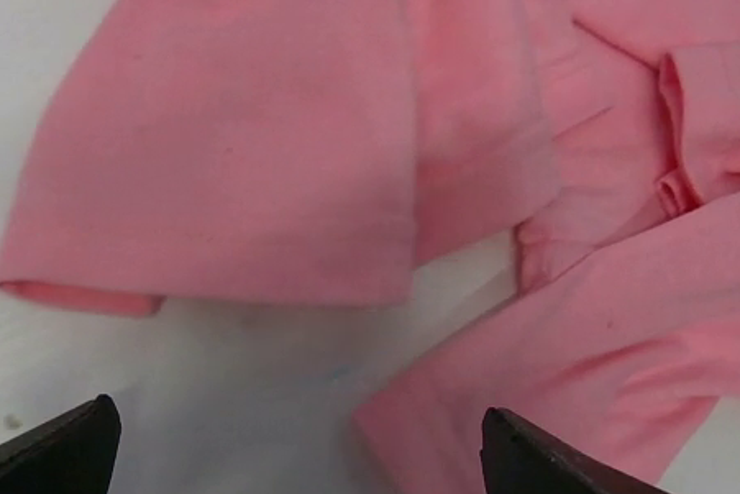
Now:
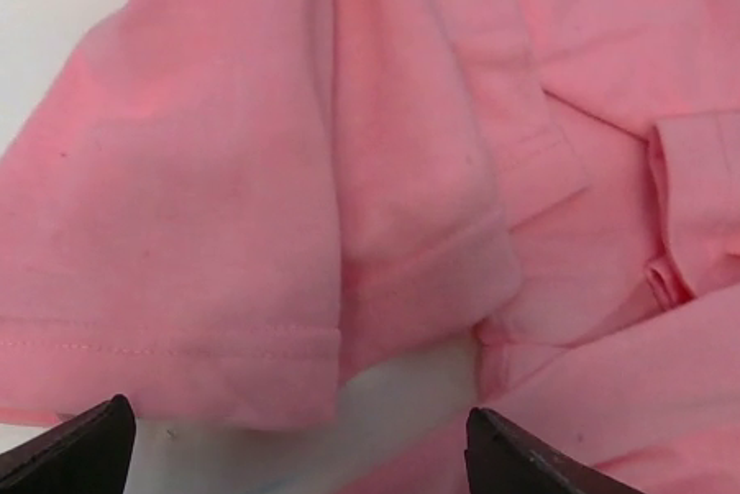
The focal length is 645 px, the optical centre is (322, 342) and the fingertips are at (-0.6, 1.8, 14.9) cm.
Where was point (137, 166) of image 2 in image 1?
[223, 65]
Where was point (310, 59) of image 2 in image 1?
out of view
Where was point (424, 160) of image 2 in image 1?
[485, 70]
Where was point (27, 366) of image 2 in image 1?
[121, 253]
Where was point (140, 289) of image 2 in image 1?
[224, 182]
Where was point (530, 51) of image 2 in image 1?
out of view
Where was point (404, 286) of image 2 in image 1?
[463, 186]
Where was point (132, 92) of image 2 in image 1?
out of view
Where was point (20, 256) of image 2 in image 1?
[107, 150]
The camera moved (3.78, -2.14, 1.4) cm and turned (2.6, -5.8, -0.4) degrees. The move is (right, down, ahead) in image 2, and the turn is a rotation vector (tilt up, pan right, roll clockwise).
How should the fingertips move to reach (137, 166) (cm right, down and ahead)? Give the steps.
Same point in image 1: (223, 65)
Lens distortion: small
With the camera's turn undone = (223, 65) rotated by (-2.6, 5.8, 0.4) degrees = (292, 101)
Shift in x = 292 - 137 = 155 px
Pixels from centre = 292 - 322 = -30 px
Depth = (focal length · move right - pixels from centre · move ahead) / shift = (645 · 3.78 - (-30) · 1.4) / 155 = (2438.1 - (-42)) / 155 = 2480.1 / 155 = 16.0 cm
Right of the camera = (x - centre x) · depth / focal length = (137 - 322) · 16.0 / 645 = -4.6 cm
Down from the camera = (y - centre y) · depth / focal length = (166 - 342) · 16.0 / 645 = -4.4 cm
Offset = (right, down, depth) - fingertips = (-4.6, -4.4, 16.0) - (-0.6, 1.8, 14.9) = (-4.0, -6.2, 1.1) cm
Between the fingers? no
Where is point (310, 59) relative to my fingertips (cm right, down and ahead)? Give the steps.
Same point in image 1: out of view, so can't triangulate
Estimated depth ≈ 15.8 cm
Right of the camera = (x - centre x) · depth / focal length = (310 - 322) · 15.8 / 645 = -0.3 cm
Down from the camera = (y - centre y) · depth / focal length = (59 - 342) · 15.8 / 645 = -6.9 cm
Offset = (right, down, depth) - fingertips = (-0.3, -6.9, 15.8) - (-0.6, 1.8, 14.9) = (0.3, -8.7, 0.9) cm
Between the fingers? no
